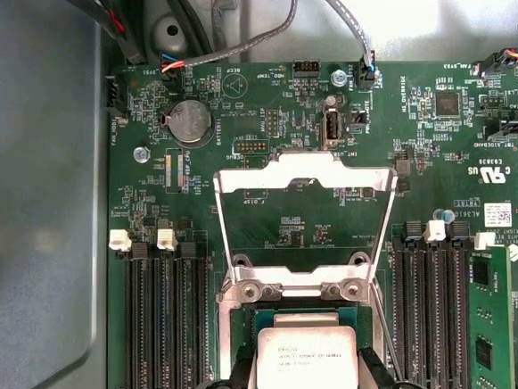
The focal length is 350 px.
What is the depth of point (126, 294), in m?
0.16
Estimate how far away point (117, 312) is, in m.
0.16
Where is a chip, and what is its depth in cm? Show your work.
Location: (447, 100)
Edge pixels: (435, 104), (458, 104)
Apparent size = 458 − 435 = 23 px
True size ≈ 1.1 cm
Depth = focal length × true size ÷ apparent size = 350 × 1.1 ÷ 23 = 16.7 cm
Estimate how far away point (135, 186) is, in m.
0.17
